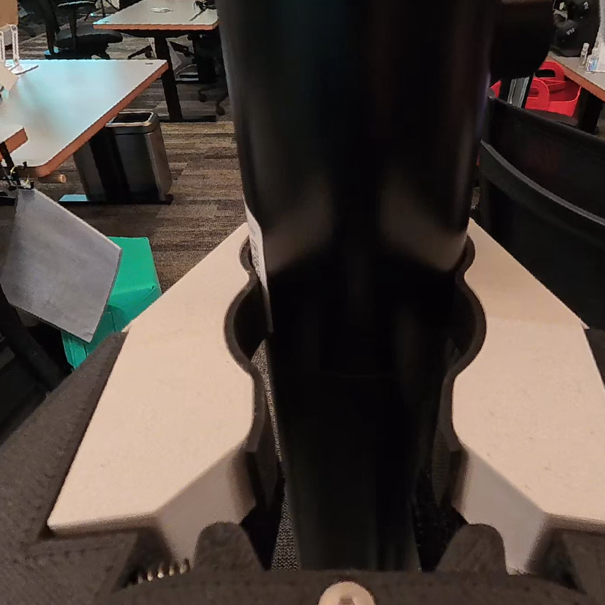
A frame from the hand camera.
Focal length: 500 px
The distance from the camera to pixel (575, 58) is 1835 millimeters.
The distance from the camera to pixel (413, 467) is 144 millimeters.
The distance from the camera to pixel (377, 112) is 76 millimeters.
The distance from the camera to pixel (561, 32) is 1858 millimeters.
